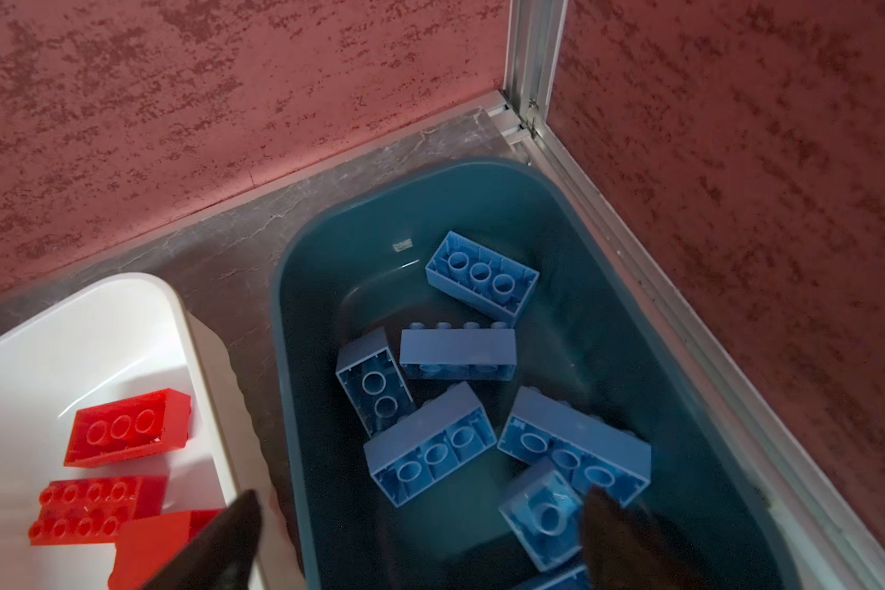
### Along the horizontal axis, is the end effector left of the near-cubic blue brick located at (546,511)? (yes/no)
Yes

### Would a 260 millimetres advance of the gripper leave its fingertips short of the spot where they're even with the dark teal tub located at (463,187)? (yes/no)
No

### Tell me if the dark teal tub located at (463,187) is on the left or right side of the fingertips as seen in the image.
right

### Would a 70 millimetres advance of the gripper leave its fingertips short of the spot where they're even with the near-cubic blue brick located at (546,511)? (yes/no)
No

